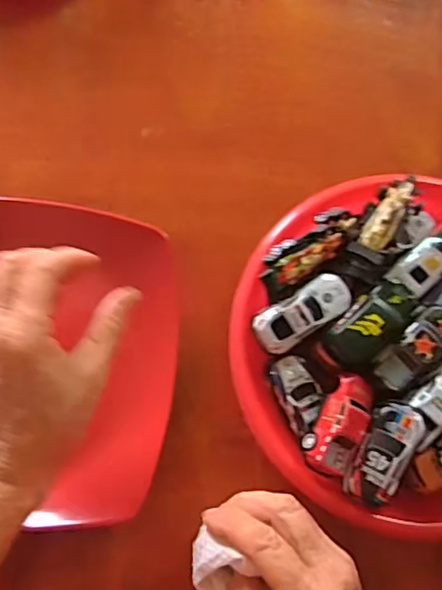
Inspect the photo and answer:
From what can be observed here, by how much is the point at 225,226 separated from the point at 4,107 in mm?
187

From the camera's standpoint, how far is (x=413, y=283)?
383 mm

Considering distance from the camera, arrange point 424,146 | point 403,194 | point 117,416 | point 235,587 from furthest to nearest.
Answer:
point 424,146 > point 403,194 > point 117,416 > point 235,587

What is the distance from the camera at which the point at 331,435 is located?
1.147 ft

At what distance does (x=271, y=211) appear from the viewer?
0.421 meters

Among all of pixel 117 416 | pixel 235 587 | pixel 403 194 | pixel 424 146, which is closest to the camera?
pixel 235 587

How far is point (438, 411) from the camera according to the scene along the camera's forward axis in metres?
0.354

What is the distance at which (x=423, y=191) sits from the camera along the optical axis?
0.406 meters

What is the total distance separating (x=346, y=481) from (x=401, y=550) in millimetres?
69

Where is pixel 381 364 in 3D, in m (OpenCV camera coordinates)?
(0.097, 0.044, 0.364)

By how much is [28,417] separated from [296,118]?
0.296 meters

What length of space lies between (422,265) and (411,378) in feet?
0.245

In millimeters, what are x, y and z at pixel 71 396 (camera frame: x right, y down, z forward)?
(-77, 52, 285)

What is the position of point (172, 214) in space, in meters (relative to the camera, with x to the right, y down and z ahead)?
(-0.037, -0.057, 0.412)

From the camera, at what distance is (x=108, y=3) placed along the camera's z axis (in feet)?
1.468

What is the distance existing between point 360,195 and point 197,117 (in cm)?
13.2

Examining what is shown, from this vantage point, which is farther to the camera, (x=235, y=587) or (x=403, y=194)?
(x=403, y=194)

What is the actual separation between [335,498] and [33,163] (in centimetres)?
30.7

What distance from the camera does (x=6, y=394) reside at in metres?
0.266

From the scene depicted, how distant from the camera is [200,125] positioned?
43.0 cm

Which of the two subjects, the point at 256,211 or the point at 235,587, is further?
the point at 256,211

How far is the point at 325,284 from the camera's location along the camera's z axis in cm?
37.1

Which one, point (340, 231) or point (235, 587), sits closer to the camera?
point (235, 587)
